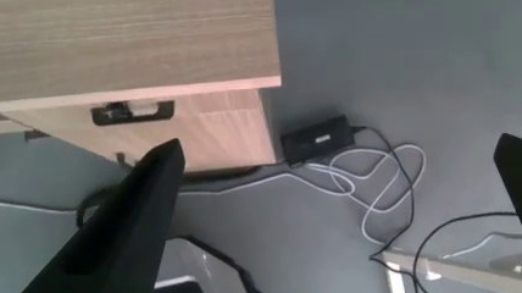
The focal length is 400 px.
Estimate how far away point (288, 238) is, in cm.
118.7
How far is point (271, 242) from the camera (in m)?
1.18
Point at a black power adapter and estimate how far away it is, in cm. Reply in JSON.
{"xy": [322, 139], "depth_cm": 120.8}
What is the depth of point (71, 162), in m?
1.13
